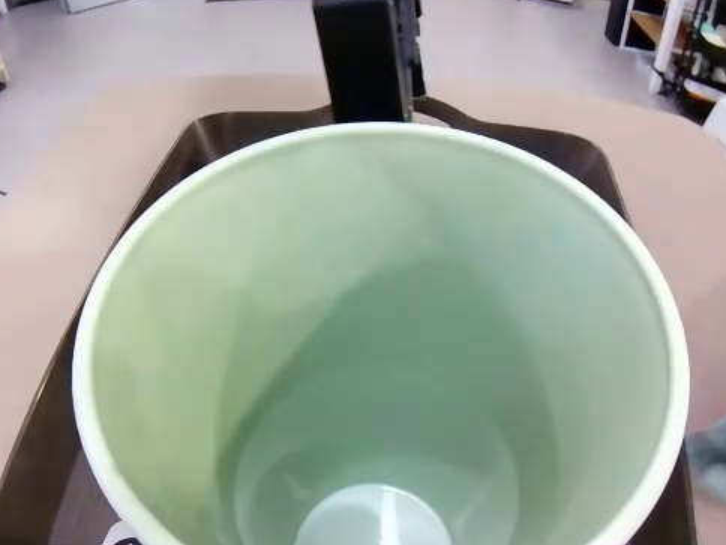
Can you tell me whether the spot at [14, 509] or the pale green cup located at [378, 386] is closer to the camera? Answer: The pale green cup located at [378, 386]
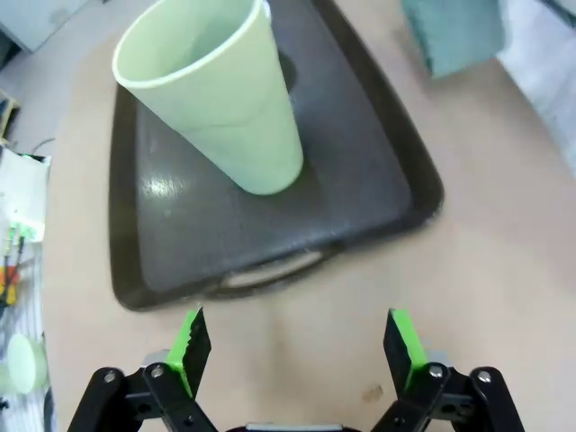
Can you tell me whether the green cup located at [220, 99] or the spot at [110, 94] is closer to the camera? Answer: The green cup located at [220, 99]
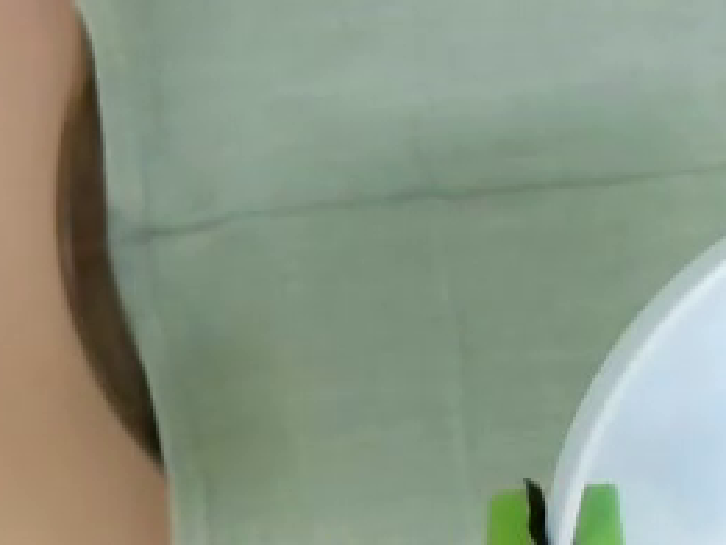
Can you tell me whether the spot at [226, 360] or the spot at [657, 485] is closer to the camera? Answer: The spot at [657, 485]
